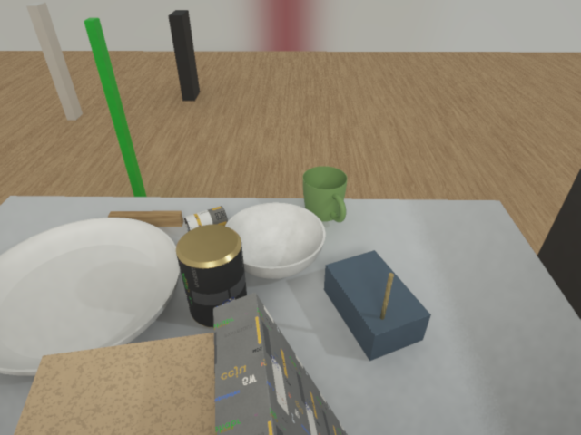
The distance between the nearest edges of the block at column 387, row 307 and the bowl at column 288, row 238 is 20 mm.
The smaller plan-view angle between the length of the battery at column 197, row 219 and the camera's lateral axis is 29 deg.
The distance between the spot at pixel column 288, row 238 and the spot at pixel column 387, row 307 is 207 mm.
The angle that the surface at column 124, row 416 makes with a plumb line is 90 deg.
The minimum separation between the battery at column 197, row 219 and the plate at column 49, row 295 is 37 mm.
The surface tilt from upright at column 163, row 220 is 2 deg.
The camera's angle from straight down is 53 deg.
